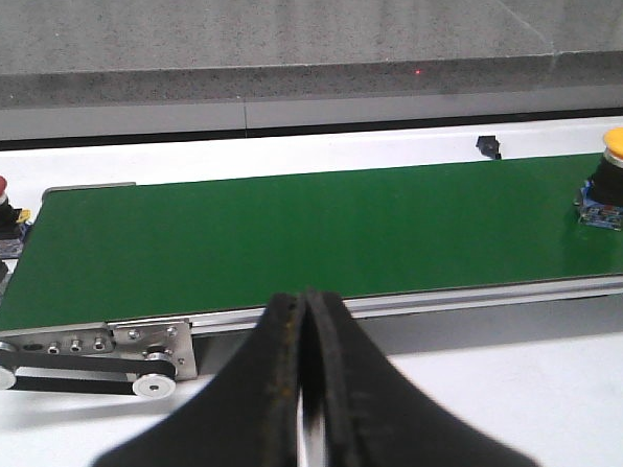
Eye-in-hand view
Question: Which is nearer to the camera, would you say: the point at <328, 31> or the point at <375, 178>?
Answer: The point at <375, 178> is nearer.

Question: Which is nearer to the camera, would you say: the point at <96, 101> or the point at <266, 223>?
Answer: The point at <266, 223> is nearer.

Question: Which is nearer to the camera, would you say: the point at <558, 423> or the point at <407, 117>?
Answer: The point at <558, 423> is nearer.

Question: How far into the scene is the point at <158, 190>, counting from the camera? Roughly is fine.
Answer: 44 cm.

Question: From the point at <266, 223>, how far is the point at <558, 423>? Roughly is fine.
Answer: 26 cm

